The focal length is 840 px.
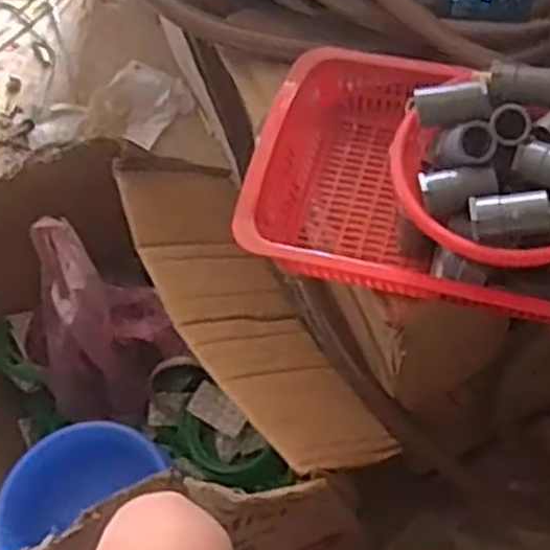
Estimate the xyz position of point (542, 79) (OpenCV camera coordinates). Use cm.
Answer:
(19.6, -14.3, 59.4)

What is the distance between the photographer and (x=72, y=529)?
0.756 m

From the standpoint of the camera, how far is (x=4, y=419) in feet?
3.490

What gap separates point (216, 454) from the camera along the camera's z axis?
1034 millimetres

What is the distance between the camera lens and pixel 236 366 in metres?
0.839

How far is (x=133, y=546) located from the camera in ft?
1.906

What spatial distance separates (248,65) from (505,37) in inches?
9.62

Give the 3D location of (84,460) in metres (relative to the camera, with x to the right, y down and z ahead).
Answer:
(-0.188, 0.188, 0.891)

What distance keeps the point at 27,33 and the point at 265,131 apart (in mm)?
1094

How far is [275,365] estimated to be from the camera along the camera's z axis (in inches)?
33.74

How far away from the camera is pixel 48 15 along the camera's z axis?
1628mm

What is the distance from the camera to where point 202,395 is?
102.9 cm

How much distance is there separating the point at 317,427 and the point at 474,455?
27.5 centimetres

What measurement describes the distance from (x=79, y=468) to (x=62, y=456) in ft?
0.071

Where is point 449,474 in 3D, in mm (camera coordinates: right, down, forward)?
(210, 239, 991)

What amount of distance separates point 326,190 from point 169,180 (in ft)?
0.999

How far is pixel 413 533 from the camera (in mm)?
1005

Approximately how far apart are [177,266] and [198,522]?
1.270 ft
